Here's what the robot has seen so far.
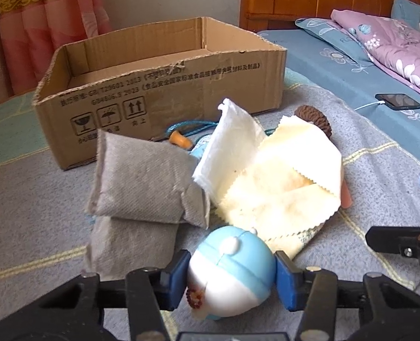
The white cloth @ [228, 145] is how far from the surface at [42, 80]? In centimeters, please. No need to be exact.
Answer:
20
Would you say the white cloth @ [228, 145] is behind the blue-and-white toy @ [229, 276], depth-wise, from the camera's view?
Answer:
Yes.
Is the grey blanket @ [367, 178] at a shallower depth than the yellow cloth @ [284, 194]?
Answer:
No.
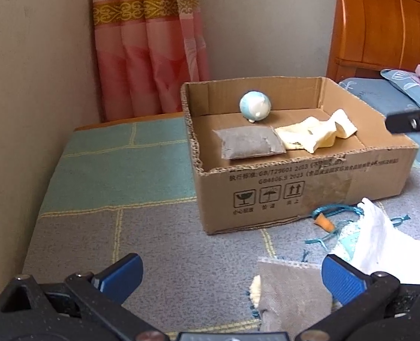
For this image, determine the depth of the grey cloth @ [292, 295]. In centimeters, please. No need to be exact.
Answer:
17
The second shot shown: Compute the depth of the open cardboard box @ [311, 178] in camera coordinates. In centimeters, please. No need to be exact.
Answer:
24
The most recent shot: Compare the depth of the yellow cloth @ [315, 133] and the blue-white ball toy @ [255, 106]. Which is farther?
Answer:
blue-white ball toy
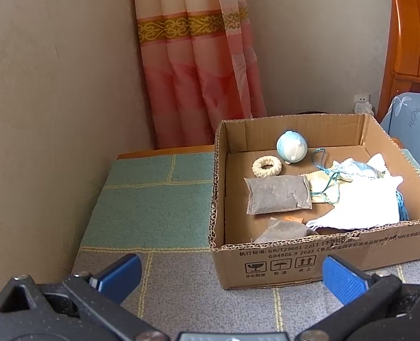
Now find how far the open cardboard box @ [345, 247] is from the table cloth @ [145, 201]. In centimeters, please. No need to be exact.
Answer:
28
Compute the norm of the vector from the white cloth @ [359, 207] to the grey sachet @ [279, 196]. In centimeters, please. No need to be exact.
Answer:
10
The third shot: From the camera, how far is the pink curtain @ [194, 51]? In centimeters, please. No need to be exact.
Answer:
69
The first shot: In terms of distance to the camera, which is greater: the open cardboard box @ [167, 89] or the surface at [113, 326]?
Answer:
open cardboard box @ [167, 89]
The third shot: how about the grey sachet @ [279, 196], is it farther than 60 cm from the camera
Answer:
No.
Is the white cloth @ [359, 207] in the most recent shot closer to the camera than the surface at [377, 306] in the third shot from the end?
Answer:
No.
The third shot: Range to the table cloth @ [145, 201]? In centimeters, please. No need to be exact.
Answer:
40
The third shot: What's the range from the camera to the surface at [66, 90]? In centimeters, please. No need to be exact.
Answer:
37
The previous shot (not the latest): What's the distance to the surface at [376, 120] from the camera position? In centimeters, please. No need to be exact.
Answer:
32
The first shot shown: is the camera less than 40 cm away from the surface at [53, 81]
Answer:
Yes.
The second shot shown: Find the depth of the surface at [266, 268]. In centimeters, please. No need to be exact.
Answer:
20
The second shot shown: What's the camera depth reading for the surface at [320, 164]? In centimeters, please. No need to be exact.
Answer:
24
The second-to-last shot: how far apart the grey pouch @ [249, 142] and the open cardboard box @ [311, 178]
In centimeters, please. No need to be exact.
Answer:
11
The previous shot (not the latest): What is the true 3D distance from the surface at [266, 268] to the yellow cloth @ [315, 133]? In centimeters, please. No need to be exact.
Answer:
20
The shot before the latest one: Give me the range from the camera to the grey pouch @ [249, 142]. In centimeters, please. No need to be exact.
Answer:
33
